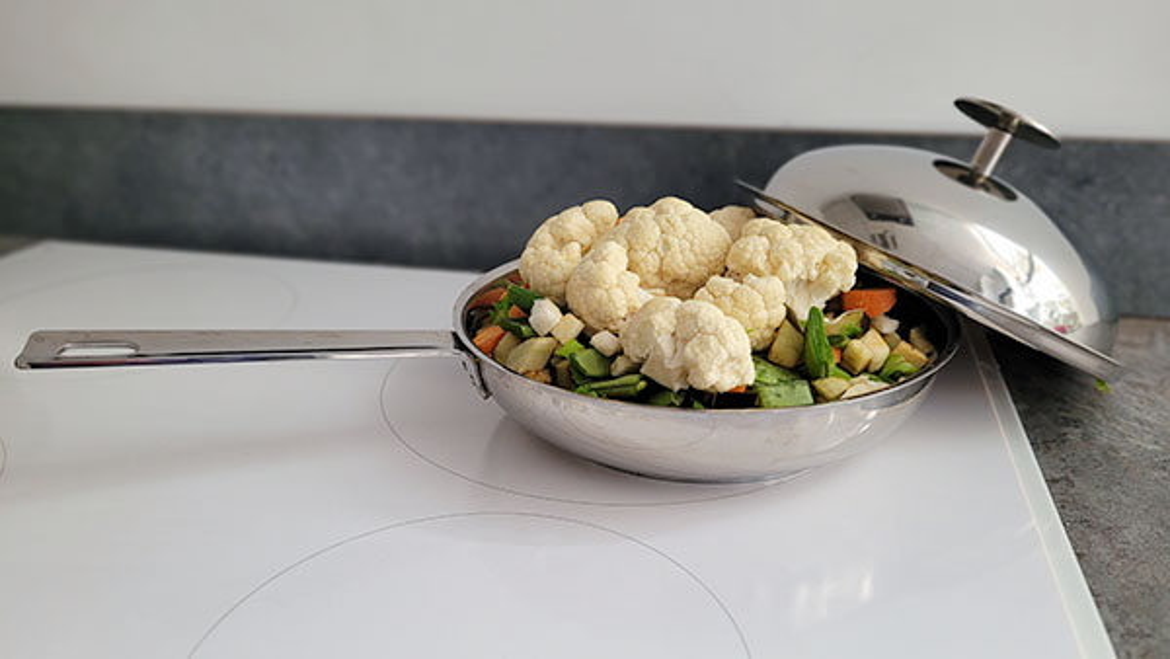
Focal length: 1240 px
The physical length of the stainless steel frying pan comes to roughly 40 cm.
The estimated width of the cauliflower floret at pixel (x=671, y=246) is 6 cm.
